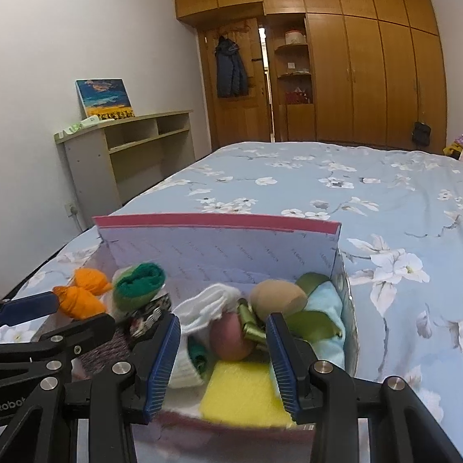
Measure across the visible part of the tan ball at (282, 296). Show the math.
Physical span ~ 4.6 cm
Edges: (250, 304), (305, 291)
Span in the image = sqrt((305 - 250)**2 + (304 - 291)**2) = 57 px
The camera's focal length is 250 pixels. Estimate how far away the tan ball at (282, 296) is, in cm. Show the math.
Depth = focal length * physical span / span in the image = 250 * 4.6 / 57 = 20.2 cm
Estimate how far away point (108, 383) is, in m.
0.067
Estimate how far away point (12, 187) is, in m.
0.969
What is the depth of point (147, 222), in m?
0.265
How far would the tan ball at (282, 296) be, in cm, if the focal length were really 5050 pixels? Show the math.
Depth = focal length * physical span / span in the image = 5050 * 4.6 / 57 = 407.5 cm
